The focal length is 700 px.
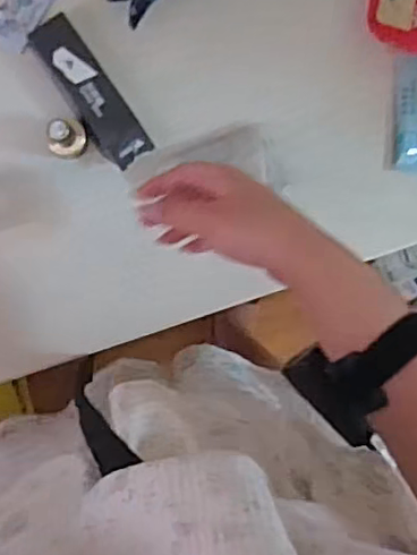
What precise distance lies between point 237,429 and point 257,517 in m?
0.22

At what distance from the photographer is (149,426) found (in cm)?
45.1

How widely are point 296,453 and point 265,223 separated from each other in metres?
0.15

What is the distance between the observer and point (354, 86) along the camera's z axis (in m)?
0.65

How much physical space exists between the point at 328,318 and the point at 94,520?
191 mm

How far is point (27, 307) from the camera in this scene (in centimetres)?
64.6

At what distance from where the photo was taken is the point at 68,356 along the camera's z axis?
25.37 inches

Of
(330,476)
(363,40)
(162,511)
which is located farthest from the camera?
(363,40)

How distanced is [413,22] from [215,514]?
0.48 meters

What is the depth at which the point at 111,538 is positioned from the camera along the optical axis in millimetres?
338

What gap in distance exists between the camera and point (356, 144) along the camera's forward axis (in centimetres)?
66.0

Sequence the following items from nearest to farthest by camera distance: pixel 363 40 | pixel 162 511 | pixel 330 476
pixel 162 511
pixel 330 476
pixel 363 40

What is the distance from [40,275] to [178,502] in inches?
15.41

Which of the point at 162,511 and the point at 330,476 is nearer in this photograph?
the point at 162,511

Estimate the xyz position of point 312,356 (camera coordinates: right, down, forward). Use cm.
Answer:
(6.7, 5.2, 46.4)

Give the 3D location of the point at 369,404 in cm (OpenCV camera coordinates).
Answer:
(9.5, 7.6, 42.0)

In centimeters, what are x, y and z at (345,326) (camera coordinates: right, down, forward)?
(8.4, 3.1, 44.1)

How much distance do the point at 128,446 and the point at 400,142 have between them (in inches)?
15.25

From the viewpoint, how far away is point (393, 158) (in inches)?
25.88

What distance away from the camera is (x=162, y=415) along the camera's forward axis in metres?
0.46

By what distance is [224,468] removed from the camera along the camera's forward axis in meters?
0.29

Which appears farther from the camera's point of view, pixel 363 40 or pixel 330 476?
pixel 363 40
